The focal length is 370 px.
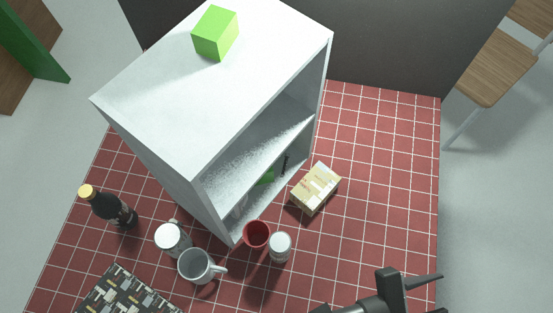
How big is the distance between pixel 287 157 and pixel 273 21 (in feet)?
1.532

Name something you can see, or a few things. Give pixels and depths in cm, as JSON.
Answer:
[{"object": "can", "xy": [279, 246], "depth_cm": 80.8}, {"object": "mug", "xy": [197, 265], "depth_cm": 91.9}, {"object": "box", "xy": [314, 188], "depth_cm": 94.2}, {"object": "block", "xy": [215, 32], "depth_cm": 54.9}]

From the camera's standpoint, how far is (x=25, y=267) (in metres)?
1.737

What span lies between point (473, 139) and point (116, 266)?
1.876 m

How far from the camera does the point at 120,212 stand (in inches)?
34.20

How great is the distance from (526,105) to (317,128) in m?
1.667

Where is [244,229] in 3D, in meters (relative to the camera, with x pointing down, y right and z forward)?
(0.176, -0.076, 0.877)

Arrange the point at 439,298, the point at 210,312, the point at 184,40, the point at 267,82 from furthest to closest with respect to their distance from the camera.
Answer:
1. the point at 439,298
2. the point at 210,312
3. the point at 184,40
4. the point at 267,82

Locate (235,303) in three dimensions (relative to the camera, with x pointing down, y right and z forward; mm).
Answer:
(356, -100, 885)

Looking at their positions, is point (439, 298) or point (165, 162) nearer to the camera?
point (165, 162)

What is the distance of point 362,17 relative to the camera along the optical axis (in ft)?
2.990

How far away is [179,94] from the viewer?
1.828 feet

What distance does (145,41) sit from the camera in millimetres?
1182

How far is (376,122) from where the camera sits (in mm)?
1094

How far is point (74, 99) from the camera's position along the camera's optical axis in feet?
7.002

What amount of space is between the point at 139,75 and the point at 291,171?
1.766 feet

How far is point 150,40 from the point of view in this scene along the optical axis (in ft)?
3.837

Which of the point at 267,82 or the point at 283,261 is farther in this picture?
the point at 283,261
